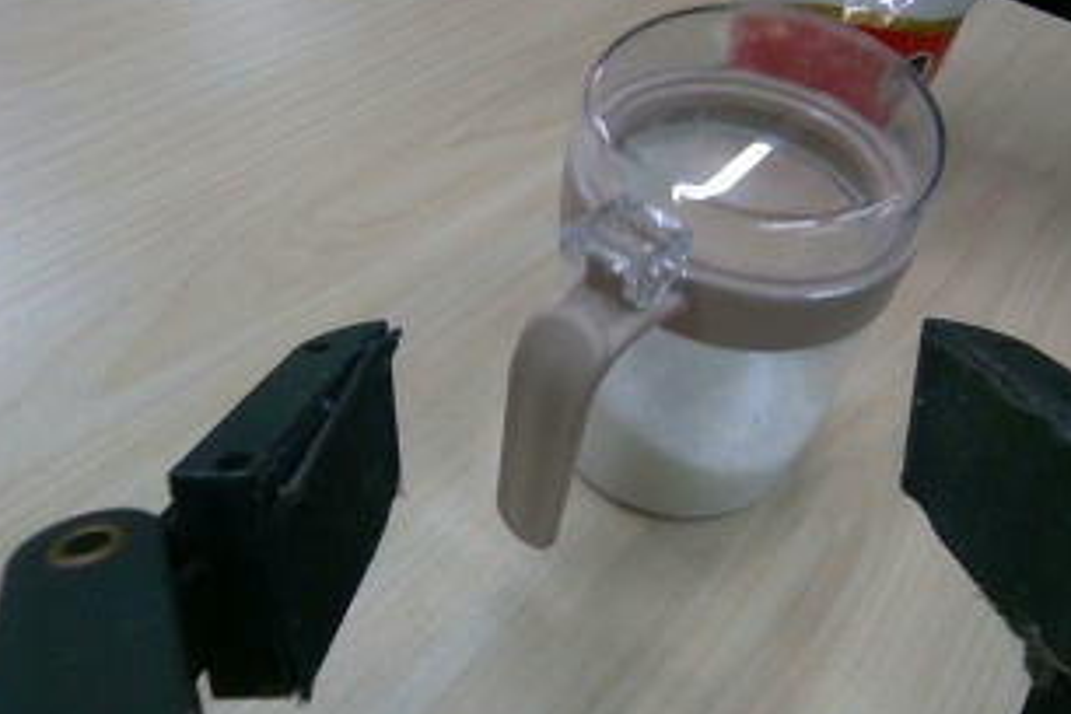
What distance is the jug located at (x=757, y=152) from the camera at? 18.4 centimeters
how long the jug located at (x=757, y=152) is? 13.8 centimeters
